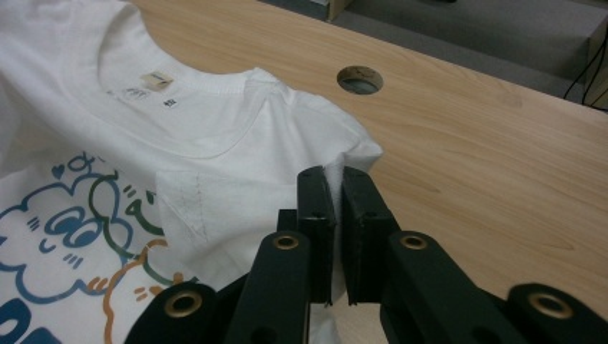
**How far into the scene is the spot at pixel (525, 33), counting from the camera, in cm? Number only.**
149.9

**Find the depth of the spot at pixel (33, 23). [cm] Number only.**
17.4

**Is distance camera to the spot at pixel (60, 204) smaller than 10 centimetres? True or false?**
false

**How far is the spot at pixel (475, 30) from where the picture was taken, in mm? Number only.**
1508

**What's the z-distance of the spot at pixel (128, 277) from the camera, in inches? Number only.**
8.0

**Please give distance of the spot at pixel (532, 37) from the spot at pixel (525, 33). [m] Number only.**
0.042

